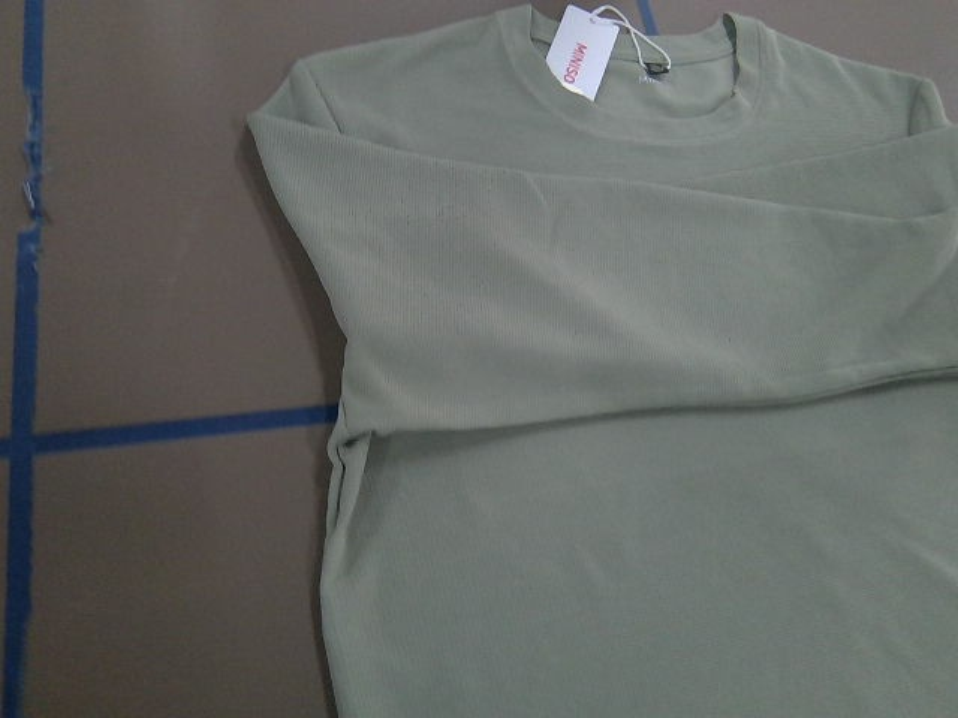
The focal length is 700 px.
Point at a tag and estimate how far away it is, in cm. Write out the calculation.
Position in the image: (580, 51)
Edge pixels: (552, 40), (606, 62)
Span in pixels = sqrt((606 - 552)**2 + (62 - 40)**2) = 58 px
Physical span ~ 4.0 cm
Distance from the camera = focal length * physical span / span in pixels = 700 * 4.0 / 58 = 48.3 cm
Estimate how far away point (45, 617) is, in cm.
29.1
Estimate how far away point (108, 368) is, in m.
0.333
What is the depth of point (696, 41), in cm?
51.4
